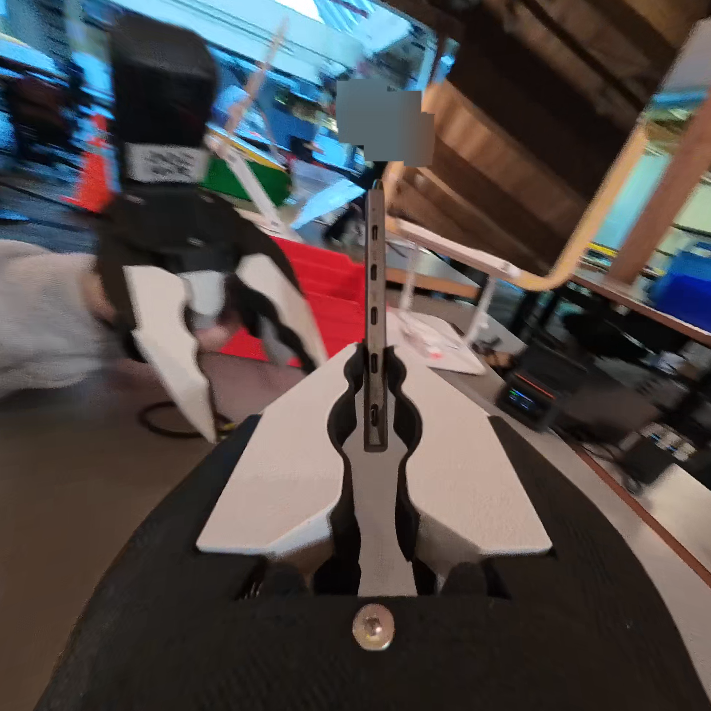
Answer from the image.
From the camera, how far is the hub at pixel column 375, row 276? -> 15.9 cm
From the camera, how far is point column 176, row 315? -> 19.1 cm
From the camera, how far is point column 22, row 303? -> 24.8 cm
